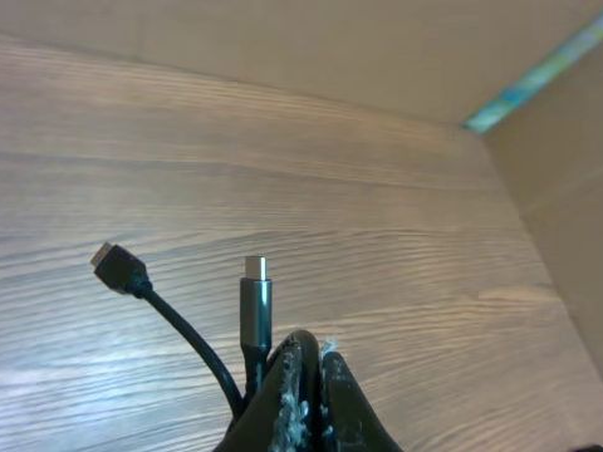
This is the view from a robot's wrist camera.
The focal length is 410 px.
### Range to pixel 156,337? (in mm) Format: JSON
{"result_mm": 400}

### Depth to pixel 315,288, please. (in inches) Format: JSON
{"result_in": 20.2}

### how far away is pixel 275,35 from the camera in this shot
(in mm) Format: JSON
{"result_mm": 569}

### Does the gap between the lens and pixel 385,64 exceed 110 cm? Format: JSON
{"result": false}

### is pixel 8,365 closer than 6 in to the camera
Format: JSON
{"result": false}

